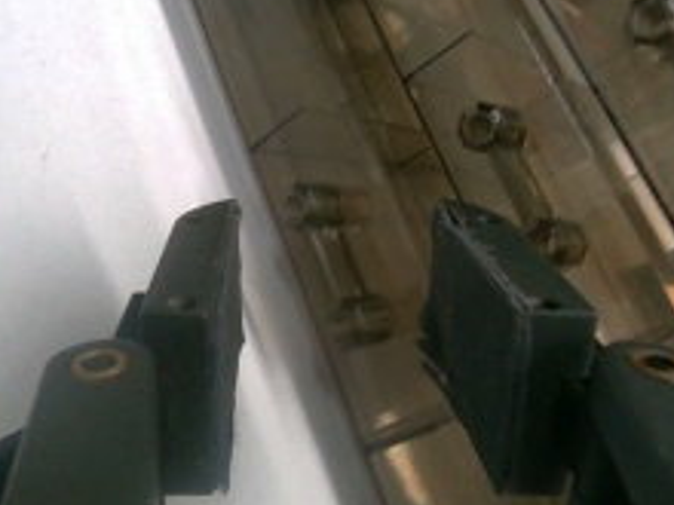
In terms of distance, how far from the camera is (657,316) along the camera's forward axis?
4.79 inches

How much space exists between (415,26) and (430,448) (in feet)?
0.293

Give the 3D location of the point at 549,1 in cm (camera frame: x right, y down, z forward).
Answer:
(4.1, -4.9, 13.0)

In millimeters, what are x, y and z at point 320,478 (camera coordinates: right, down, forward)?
(-4, 44, 132)

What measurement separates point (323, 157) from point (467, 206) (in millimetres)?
48

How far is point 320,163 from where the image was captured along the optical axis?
142 mm

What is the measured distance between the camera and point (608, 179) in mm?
125

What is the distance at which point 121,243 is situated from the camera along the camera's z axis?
12.1cm

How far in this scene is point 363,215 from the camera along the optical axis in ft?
0.433

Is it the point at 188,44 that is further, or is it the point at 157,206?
the point at 188,44

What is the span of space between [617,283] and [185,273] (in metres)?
0.083

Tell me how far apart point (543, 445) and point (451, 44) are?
0.092m

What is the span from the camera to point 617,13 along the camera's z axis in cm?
12.2

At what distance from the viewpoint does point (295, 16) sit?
0.494ft

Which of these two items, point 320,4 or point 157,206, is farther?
point 320,4

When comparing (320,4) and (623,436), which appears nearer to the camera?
(623,436)

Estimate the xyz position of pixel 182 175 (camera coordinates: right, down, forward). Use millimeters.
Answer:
(-33, -17, 141)

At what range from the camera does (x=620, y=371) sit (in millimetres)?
72

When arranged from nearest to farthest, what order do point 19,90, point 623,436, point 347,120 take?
point 623,436 < point 19,90 < point 347,120

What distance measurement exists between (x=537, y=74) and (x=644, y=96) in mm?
21

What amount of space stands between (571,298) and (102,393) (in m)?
0.051

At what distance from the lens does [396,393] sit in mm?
125

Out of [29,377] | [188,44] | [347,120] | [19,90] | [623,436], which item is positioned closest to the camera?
[623,436]
